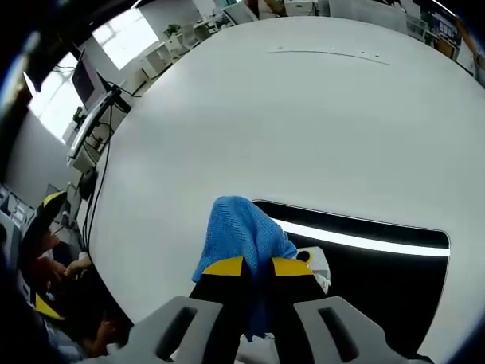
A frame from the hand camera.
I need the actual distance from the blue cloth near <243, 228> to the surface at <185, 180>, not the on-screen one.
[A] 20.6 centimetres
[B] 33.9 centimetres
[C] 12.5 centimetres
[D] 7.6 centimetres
[C]
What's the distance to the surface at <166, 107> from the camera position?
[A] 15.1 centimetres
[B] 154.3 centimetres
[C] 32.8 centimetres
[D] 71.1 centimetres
[C]
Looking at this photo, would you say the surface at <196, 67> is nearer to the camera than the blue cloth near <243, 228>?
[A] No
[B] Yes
[A]
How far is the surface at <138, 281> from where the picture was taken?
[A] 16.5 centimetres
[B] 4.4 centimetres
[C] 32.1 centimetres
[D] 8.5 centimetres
[A]
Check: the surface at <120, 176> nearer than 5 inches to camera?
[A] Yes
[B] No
[B]
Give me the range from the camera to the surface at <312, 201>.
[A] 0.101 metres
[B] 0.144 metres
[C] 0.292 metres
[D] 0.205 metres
[B]
